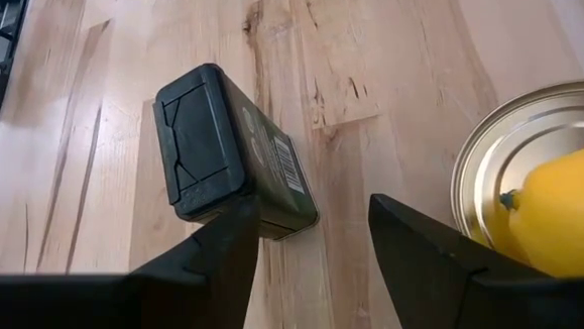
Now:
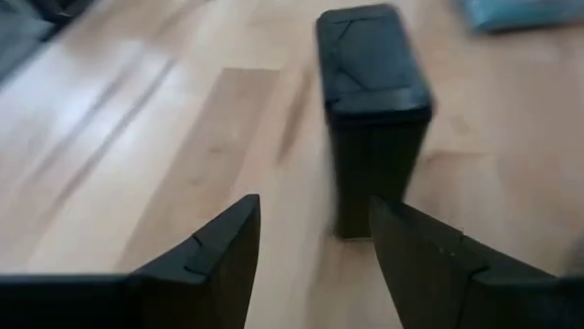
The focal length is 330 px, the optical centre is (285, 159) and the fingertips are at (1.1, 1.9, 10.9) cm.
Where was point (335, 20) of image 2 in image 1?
[167, 100]
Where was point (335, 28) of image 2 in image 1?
[168, 112]
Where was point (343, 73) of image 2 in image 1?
[180, 166]
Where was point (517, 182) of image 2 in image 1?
[410, 134]
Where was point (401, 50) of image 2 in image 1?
[220, 124]
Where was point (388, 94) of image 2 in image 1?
[217, 179]
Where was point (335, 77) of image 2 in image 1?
[175, 172]
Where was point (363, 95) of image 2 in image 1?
[198, 186]
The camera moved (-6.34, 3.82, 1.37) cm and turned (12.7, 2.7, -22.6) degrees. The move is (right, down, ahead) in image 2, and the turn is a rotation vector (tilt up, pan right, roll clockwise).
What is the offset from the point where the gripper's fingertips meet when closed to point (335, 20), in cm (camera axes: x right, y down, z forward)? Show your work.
In image 1: (167, 100)
Lens distortion: small
Corrected for the turn = (167, 100) rotated by (-12.7, -2.7, 22.6) degrees = (171, 128)
Parallax in x = 171 - 335 = -164 px
Pixels from centre = 171 - 285 = -114 px
Depth = (focal length * move right - pixels from centre * move ahead) / parallax = (330 * (-6.34) - (-114) * 1.37) / (-164) = (-2092.2 - (-156.18)) / (-164) = -1936.02 / (-164) = 11.8 cm
Right of the camera = (x - centre x) * depth / focal length = (335 - 285) * 11.8 / 330 = 1.8 cm
Down from the camera = (y - centre y) * depth / focal length = (20 - 159) * 11.8 / 330 = -5.0 cm
Offset = (right, down, depth) - fingertips = (1.8, -5.0, 11.8) - (1.1, 1.9, 10.9) = (0.7, -6.9, 0.9) cm
Would the fingertips close on that exact spot? no
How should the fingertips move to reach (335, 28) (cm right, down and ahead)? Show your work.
In image 1: (168, 112)
Lens distortion: small
Corrected for the turn = (168, 112) rotated by (-12.7, -2.7, 22.6) degrees = (166, 139)
Parallax in x = 166 - 335 = -169 px
Pixels from centre = 166 - 285 = -119 px
Depth = (focal length * move right - pixels from centre * move ahead) / parallax = (330 * (-6.34) - (-119) * 1.37) / (-169) = (-2092.2 - (-163.03)) / (-169) = -1929.17 / (-169) = 11.4 cm
Right of the camera = (x - centre x) * depth / focal length = (335 - 285) * 11.4 / 330 = 1.7 cm
Down from the camera = (y - centre y) * depth / focal length = (28 - 159) * 11.4 / 330 = -4.5 cm
Offset = (right, down, depth) - fingertips = (1.7, -4.5, 11.4) - (1.1, 1.9, 10.9) = (0.6, -6.4, 0.5) cm
Would the fingertips close on that exact spot? no
